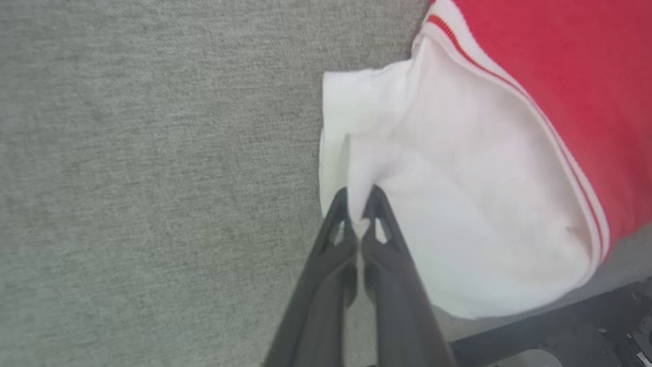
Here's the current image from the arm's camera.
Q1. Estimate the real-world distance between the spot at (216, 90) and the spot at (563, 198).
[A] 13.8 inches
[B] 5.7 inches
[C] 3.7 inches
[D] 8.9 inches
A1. B

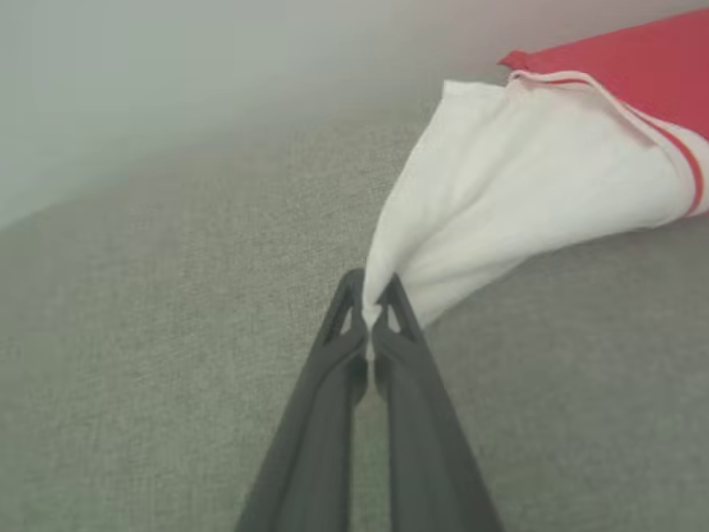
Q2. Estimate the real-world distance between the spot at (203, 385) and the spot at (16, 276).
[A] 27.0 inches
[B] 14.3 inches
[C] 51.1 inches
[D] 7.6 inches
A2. D

